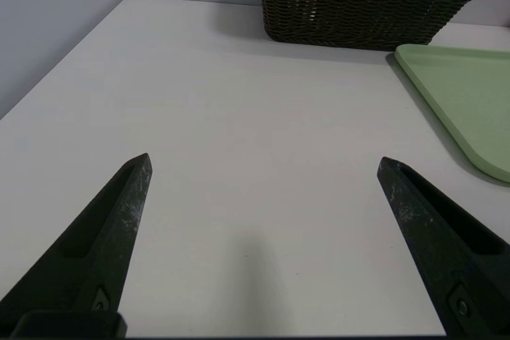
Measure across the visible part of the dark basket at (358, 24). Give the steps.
Real span ≈ 23.7 cm
Opposite edges: (264, 25), (444, 25)
Span in the image = 444 − 264 = 180 px
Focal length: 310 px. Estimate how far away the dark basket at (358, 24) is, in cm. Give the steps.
Depth = focal length × real span ÷ span in the image = 310 × 23.7 ÷ 180 = 40.8 cm
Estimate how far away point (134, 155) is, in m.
0.256
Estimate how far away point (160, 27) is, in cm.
45.5
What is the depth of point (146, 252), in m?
0.194
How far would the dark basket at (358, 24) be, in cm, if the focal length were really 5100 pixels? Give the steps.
Depth = focal length × real span ÷ span in the image = 5100 × 23.7 ÷ 180 = 671.5 cm
